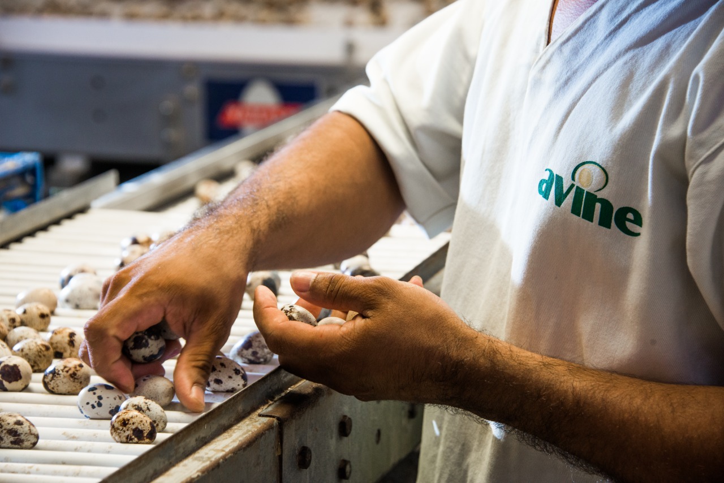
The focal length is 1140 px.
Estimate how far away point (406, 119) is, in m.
0.917
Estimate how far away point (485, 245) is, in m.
0.847
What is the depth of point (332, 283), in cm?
72.1
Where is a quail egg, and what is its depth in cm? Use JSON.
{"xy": [100, 401], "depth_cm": 73.8}
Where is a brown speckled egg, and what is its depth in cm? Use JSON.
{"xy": [67, 376], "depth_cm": 77.5}
